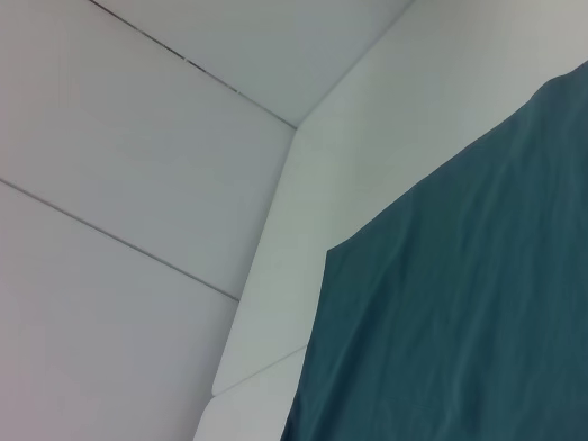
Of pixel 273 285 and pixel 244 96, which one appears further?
pixel 244 96

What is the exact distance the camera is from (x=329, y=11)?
114.5cm

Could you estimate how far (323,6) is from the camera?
3.730 ft

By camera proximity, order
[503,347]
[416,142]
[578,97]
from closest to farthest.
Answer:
[503,347] → [578,97] → [416,142]

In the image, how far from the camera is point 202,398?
1.086 metres

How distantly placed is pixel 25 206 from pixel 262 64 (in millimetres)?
485

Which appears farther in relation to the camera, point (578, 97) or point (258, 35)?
point (258, 35)

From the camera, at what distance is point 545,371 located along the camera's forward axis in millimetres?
436

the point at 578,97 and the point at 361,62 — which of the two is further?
the point at 361,62

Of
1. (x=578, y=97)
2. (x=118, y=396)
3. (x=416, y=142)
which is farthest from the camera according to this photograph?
(x=118, y=396)

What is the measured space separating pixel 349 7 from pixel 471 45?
363mm

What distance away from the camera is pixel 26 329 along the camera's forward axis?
99.1cm

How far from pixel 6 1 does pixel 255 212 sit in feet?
1.735

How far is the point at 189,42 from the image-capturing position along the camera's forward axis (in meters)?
1.229

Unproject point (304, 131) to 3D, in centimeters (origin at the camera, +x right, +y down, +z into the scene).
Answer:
(2.0, -17.3, 132.3)

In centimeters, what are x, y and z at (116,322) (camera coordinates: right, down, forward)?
(-27.4, 15.7, 105.5)

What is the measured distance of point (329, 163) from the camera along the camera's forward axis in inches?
42.63

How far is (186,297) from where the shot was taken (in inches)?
44.13

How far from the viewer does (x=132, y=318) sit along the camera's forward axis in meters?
1.068

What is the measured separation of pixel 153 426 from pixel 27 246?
1.083 feet

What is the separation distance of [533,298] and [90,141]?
0.825 metres

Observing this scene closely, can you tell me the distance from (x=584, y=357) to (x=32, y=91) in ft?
3.080

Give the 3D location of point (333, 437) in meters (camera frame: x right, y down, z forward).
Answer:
(0.037, 0.203, 0.636)
